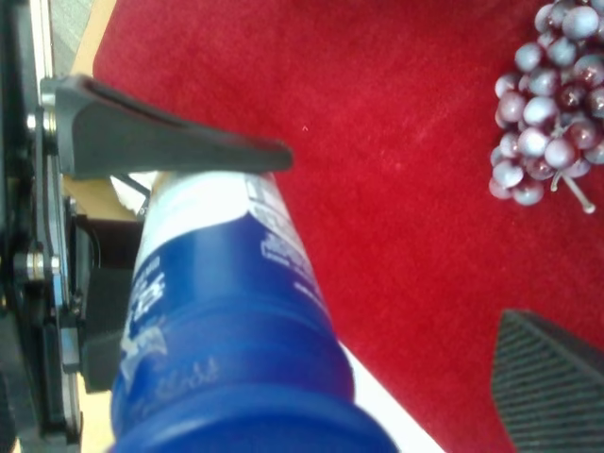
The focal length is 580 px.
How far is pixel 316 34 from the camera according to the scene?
20.64 inches

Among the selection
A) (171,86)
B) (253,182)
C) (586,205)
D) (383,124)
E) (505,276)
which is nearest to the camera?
(253,182)

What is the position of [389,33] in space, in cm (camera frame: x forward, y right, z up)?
(48.0, 6.7, 16.9)

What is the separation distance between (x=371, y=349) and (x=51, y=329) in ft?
1.088

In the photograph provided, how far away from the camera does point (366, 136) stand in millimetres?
495

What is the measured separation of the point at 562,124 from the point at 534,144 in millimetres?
23

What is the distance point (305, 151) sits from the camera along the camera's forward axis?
534 mm

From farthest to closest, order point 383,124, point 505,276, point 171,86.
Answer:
point 171,86 > point 383,124 > point 505,276

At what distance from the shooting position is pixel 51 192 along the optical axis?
0.179 meters

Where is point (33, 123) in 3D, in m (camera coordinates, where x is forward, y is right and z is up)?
(0.174, -0.082, 0.034)

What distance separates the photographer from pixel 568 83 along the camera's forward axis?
35.0 cm

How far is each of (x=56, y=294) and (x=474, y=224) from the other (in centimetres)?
32.2

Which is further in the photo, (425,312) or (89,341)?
(425,312)

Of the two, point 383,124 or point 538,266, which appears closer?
point 538,266

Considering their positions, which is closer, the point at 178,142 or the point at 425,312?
the point at 178,142

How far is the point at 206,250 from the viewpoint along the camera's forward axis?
0.430 ft

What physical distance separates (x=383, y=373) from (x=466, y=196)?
16.4 cm

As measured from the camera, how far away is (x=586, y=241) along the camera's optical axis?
393 millimetres

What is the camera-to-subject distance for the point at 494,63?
42.8 cm

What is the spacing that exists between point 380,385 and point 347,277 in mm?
95

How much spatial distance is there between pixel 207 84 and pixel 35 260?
0.469 m

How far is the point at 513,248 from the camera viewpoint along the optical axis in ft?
1.387

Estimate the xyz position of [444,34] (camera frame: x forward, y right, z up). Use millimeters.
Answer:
(451, 105, 158)
